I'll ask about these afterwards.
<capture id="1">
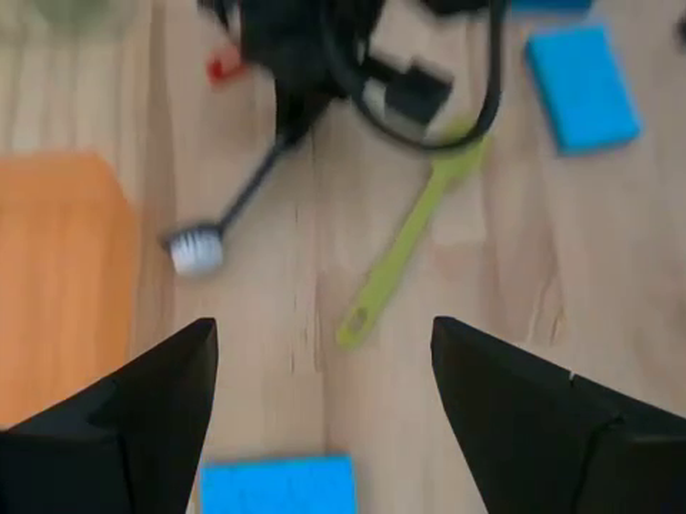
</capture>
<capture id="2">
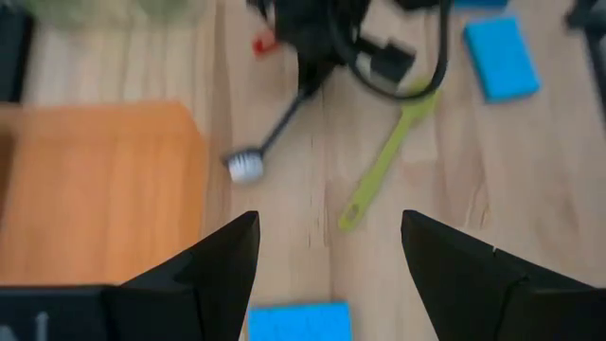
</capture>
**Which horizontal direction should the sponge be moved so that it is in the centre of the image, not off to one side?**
left

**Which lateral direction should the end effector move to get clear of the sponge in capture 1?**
left

